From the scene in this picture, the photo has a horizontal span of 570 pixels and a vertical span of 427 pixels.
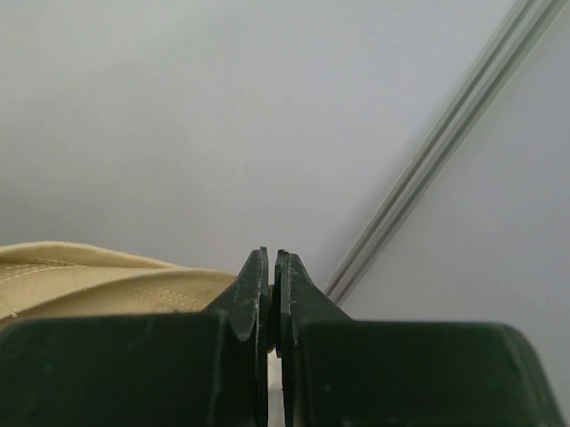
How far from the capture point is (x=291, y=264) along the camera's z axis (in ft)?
0.411

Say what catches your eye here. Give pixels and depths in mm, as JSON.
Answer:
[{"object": "tan t-shirt", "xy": [71, 275], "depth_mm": 130}]

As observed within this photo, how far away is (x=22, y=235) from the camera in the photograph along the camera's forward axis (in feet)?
1.583

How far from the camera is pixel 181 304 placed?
0.152 metres

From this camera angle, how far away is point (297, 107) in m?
0.458

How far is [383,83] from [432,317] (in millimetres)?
317

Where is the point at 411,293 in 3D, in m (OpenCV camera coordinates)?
(0.185, 0.118, 0.552)

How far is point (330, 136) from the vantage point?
0.494m

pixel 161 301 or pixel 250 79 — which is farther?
pixel 250 79

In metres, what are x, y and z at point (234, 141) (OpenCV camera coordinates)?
(-0.062, -0.089, 0.467)

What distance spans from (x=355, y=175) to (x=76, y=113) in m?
0.360

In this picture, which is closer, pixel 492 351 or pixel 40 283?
pixel 492 351

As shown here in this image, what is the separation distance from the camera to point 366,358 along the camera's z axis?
3.3 cm

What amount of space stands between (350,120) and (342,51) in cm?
9.0

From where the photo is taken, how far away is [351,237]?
2.070 ft

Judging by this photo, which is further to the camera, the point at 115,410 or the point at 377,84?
the point at 377,84

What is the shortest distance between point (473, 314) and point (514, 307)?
0.171ft

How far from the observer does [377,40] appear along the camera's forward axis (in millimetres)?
428
